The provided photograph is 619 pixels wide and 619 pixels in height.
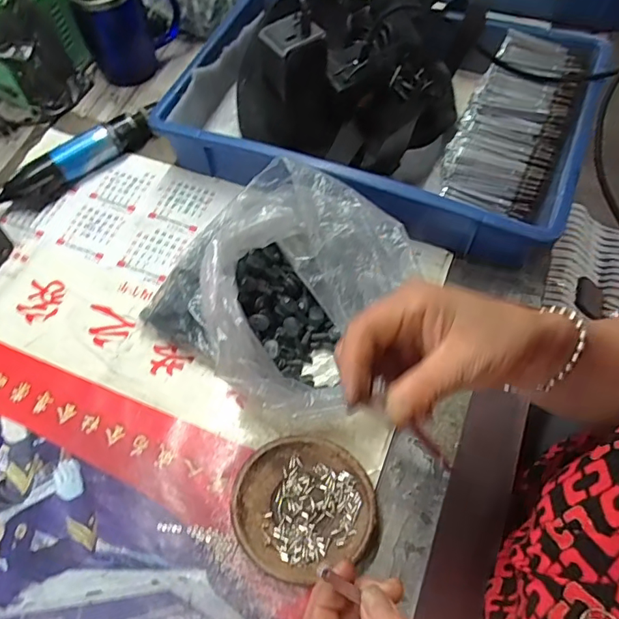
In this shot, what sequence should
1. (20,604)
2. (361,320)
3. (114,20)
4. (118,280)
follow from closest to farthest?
(361,320) → (20,604) → (118,280) → (114,20)

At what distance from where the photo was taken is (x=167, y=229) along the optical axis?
1.769ft

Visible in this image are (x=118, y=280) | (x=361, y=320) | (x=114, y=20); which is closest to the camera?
(x=361, y=320)

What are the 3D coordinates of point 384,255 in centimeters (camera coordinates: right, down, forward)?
(6.4, -4.6, 43.4)

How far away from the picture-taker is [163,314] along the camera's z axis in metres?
0.453

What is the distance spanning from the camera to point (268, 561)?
370 millimetres

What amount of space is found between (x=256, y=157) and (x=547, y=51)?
0.342 m

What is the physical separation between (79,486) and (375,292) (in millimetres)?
318

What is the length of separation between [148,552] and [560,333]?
35.1 centimetres

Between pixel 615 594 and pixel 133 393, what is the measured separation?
38.8 centimetres

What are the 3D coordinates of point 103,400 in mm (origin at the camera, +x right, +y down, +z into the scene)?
(-199, 88, 448)

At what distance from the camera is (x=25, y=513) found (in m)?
0.396

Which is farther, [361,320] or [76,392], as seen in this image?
[76,392]

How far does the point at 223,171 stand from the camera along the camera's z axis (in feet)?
1.793

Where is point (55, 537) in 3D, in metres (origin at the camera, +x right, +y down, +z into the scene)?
(-0.217, 0.195, 0.388)

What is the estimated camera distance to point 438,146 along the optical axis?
0.554 meters

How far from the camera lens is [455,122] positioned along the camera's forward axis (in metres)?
0.582

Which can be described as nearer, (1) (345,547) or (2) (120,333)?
(1) (345,547)

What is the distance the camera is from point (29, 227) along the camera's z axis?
1.780 ft

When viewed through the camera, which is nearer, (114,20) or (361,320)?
(361,320)

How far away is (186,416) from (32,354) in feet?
0.579

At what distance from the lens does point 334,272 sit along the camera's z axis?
1.466 feet

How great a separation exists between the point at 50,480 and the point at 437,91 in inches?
22.73
